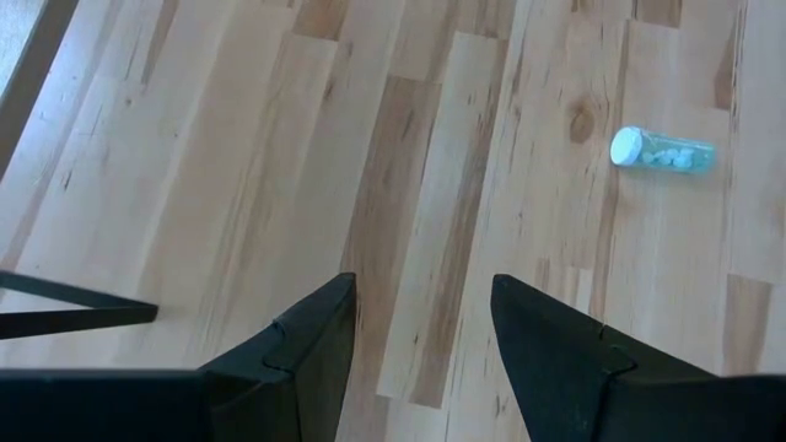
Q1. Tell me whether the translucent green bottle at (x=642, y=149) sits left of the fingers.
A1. no

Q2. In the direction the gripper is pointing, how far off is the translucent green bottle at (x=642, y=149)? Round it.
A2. roughly 18 cm

